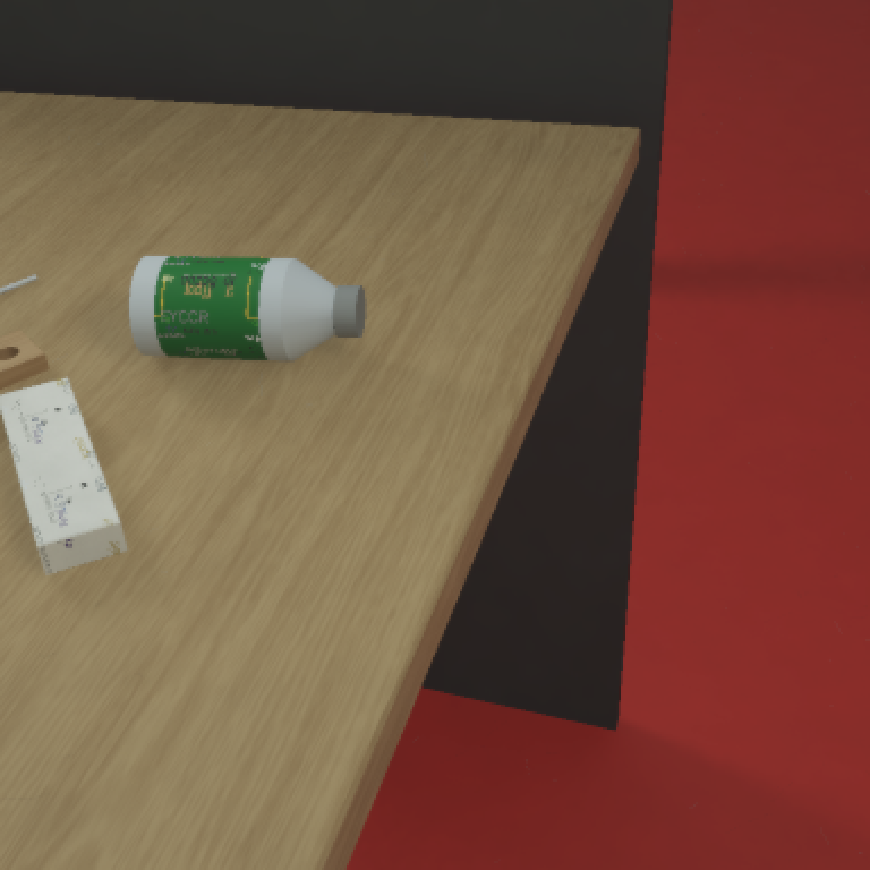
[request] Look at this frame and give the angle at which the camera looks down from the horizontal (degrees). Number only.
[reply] 36
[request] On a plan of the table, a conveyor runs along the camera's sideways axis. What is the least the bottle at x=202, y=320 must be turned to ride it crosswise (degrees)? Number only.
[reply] 81
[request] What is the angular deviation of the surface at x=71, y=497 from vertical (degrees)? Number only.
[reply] 90
